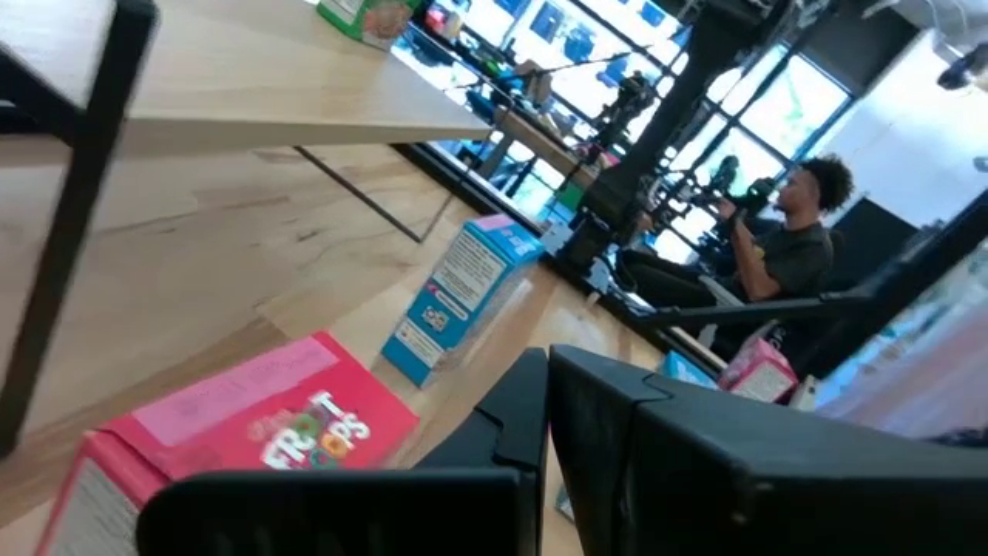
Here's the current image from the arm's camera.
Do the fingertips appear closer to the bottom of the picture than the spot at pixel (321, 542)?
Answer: Nope.
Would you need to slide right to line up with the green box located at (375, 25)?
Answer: Nope.
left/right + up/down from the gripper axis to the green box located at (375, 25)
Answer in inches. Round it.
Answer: Left: 5 inches, up: 5 inches.
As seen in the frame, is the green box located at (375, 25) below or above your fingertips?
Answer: Above.
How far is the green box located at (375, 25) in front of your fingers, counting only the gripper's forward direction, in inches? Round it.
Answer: 15 inches.
